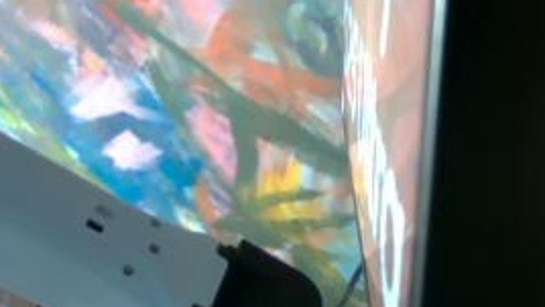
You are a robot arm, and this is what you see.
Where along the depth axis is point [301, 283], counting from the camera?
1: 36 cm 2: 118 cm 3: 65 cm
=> 1: 36 cm
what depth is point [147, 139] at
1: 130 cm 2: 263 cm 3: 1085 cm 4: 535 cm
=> 1: 130 cm
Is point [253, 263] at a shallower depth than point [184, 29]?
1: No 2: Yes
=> 2: Yes
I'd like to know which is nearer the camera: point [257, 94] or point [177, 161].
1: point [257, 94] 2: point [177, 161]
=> 1: point [257, 94]
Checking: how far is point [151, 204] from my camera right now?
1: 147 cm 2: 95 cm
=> 1: 147 cm
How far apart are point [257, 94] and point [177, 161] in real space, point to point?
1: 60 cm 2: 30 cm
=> 2: 30 cm
